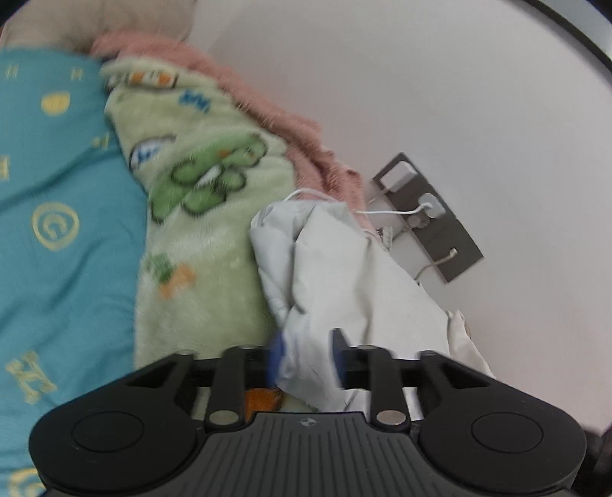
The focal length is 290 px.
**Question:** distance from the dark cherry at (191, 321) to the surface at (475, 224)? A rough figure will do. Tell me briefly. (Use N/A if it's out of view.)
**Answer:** N/A

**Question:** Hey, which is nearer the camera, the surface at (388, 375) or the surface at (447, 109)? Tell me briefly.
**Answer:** The surface at (388, 375), by the look of it.

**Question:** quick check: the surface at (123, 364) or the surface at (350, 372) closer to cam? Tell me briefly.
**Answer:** The surface at (350, 372) is in front.

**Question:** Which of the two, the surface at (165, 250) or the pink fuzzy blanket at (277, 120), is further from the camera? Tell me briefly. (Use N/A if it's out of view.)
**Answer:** The farther one is the pink fuzzy blanket at (277, 120).

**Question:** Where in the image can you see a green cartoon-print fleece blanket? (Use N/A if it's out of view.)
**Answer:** (199, 229)

